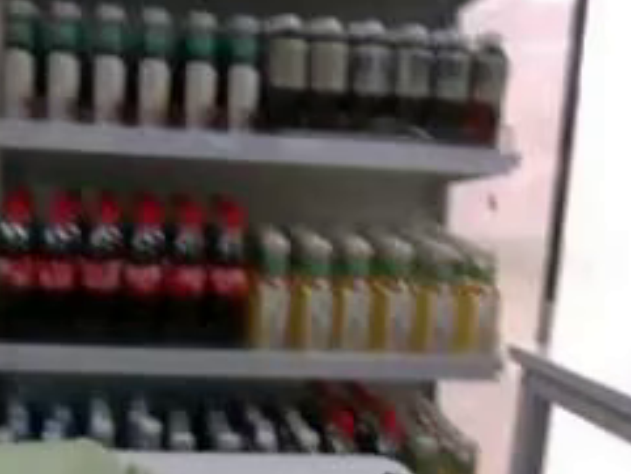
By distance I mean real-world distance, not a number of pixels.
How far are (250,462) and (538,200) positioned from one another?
5.326ft

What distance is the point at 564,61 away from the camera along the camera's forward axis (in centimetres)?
216.7

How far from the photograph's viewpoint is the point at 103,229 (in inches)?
46.04

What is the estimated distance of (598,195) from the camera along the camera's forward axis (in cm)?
225.0

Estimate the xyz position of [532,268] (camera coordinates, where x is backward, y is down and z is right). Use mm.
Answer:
(-2204, 82, 518)

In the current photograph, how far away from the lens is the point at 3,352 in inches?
43.53

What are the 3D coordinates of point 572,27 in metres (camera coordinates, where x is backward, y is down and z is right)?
(-2.163, -0.479, 0.583)

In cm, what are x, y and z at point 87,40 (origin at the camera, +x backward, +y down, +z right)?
(-118.5, -26.8, -31.4)

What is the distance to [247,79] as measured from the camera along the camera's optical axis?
49.00 inches

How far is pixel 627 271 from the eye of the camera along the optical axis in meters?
2.313

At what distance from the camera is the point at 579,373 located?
3.646 feet

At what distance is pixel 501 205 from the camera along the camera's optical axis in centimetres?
214.6

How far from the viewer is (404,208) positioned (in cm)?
153.0
